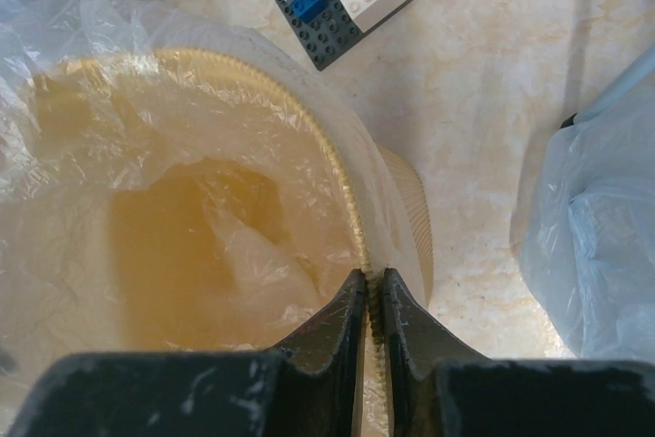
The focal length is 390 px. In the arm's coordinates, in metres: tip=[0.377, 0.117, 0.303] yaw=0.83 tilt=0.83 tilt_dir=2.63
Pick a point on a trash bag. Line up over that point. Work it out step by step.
Trash bag: at (647, 249)
Going straight down, the gripper lands at: (446, 224)
Error right in the picture ≈ 0.151 m
Error up in the picture ≈ -0.007 m
Picture right, in the arm's axes = (cos(yaw), sin(yaw)) = (cos(0.83), sin(0.83)) = (0.675, 0.738)
Picture up, in the arm's axes = (-sin(yaw), cos(yaw)) = (-0.738, 0.675)
Move = error right × picture right + error up × picture up = 0.151 × (0.675, 0.738) + (-0.007) × (-0.738, 0.675) = (0.107, 0.107) m
Target = tip + move = (0.377, 0.117) + (0.107, 0.107) = (0.484, 0.224) m
Length of the move = √(0.107² + 0.107²) = 0.151 m
Already lined up (within 0.02 m)? 0.151 ≥ 0.02, so no
